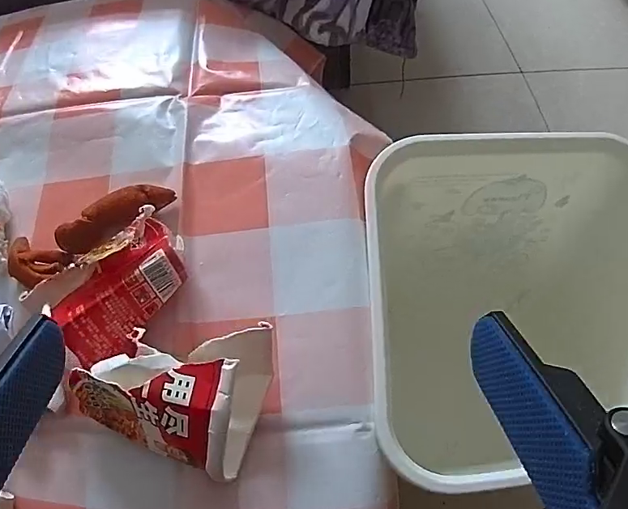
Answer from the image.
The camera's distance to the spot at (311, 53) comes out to 531mm.
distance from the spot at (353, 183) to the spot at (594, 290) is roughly 252mm
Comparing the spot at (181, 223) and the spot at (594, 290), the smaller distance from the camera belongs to the spot at (181, 223).
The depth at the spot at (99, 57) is 377mm.
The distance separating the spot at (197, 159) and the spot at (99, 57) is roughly 155mm.
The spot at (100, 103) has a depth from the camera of 350mm.
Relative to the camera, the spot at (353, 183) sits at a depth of 315mm.
